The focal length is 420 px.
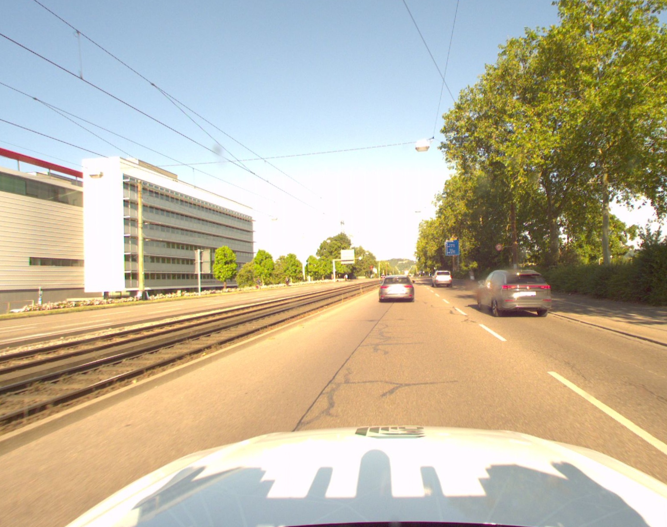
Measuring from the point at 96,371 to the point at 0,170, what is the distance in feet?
298

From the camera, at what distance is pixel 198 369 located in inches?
274

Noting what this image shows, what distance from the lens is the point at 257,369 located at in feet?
22.4

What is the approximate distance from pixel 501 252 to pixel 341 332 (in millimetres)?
36711

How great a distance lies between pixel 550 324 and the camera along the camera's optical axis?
11547mm

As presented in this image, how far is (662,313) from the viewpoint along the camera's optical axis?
41.3 feet

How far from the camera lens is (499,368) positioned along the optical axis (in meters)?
6.29

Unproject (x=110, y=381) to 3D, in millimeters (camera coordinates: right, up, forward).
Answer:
(-3653, -1961, 7518)

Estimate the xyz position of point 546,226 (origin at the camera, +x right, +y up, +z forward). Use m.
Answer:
(17.54, 3.02, 32.30)

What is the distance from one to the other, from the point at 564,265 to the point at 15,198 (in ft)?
302

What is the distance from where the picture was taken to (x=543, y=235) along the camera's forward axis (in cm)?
3246

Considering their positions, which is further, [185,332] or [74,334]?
[74,334]

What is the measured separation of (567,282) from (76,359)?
23.5 m

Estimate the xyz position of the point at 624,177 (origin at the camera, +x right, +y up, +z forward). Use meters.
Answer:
(15.08, 4.39, 19.89)

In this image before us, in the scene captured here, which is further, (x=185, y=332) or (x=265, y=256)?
(x=265, y=256)

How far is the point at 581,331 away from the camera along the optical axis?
33.1 feet

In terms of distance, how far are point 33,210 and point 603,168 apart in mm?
96028

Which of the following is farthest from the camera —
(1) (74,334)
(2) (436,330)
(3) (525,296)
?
(1) (74,334)

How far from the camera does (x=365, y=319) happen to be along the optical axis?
14028mm

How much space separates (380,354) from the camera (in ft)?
25.4

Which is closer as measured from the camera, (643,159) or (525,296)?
(525,296)

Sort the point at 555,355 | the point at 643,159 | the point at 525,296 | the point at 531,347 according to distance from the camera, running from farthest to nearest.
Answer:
1. the point at 643,159
2. the point at 525,296
3. the point at 531,347
4. the point at 555,355

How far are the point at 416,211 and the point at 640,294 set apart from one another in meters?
30.4
